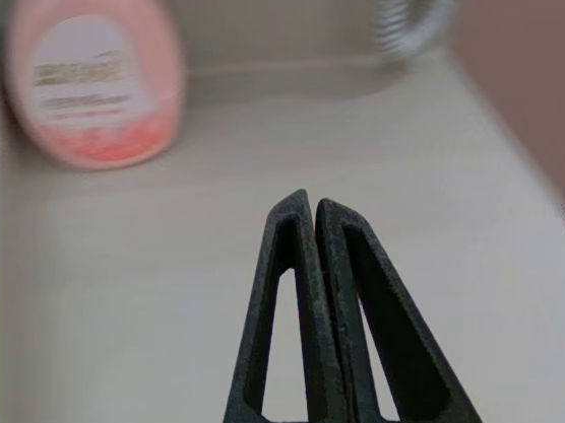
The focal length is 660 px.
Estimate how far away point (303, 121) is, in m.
0.51
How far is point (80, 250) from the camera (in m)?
0.41
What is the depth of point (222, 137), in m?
0.49
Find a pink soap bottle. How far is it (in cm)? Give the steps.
Pixel: (95, 56)
Endpoints: (8, 26), (173, 21)
Size in the image = sqrt((173 - 8)**2 + (26 - 21)**2) = 165 px
True size ~ 9.8 cm
Distance from the camera = focal length * true size / size in the image = 660 * 9.8 / 165 = 39.2 cm
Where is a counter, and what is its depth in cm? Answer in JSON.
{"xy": [247, 182], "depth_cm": 46.2}
